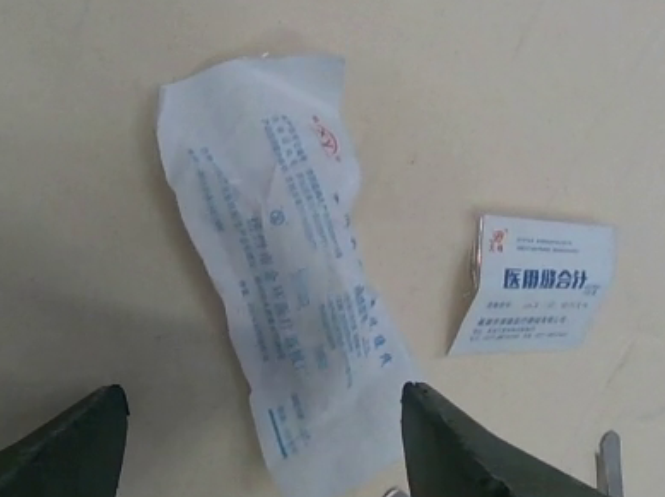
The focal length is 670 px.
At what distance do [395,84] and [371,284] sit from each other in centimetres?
5.7

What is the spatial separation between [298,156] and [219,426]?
7.2 centimetres

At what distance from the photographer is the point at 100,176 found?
0.148 metres

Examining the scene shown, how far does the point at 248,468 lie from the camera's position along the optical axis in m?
0.177

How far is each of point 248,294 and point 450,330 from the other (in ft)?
0.247

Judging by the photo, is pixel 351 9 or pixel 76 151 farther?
pixel 351 9

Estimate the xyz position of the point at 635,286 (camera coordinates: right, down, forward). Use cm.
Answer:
(11.7, 1.5, 26.2)

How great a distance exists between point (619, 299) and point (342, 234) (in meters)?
0.141

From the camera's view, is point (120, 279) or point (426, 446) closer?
point (426, 446)

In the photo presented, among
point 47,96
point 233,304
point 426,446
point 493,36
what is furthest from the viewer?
point 493,36

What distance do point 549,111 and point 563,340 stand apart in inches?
3.17

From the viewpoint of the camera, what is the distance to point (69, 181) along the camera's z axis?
5.71 inches

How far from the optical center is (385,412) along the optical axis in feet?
0.607

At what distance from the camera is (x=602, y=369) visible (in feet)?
0.844

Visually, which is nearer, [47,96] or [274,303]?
[47,96]

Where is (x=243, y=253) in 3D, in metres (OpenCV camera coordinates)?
(-0.022, 0.001, 0.164)

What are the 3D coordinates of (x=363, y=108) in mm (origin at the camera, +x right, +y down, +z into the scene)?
(8, -38, 186)

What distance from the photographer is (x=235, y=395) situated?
0.567 ft

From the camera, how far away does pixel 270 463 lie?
0.171m

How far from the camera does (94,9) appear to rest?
0.145 meters

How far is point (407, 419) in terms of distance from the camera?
0.139 meters

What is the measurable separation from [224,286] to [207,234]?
0.013m

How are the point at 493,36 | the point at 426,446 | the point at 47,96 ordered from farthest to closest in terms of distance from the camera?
the point at 493,36
the point at 47,96
the point at 426,446
